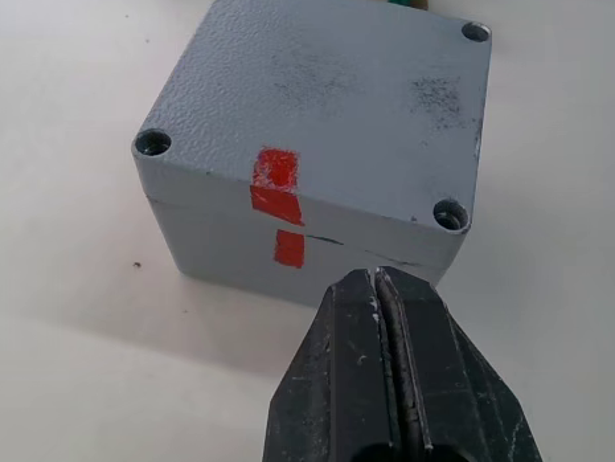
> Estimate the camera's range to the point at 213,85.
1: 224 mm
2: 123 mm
2
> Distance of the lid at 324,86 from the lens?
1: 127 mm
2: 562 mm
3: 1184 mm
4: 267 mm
1
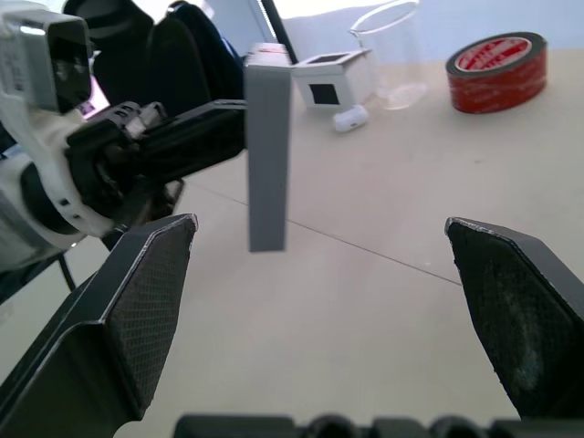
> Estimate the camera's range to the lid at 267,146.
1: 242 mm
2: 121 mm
2
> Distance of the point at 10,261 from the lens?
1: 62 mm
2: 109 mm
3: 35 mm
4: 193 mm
4
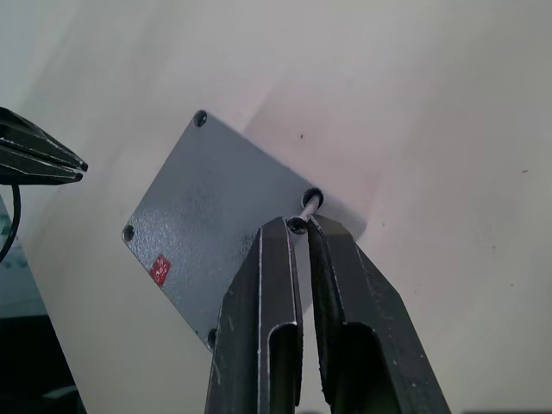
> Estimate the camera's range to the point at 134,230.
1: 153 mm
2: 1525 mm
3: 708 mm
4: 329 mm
1
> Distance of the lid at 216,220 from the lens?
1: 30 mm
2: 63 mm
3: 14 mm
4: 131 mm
4
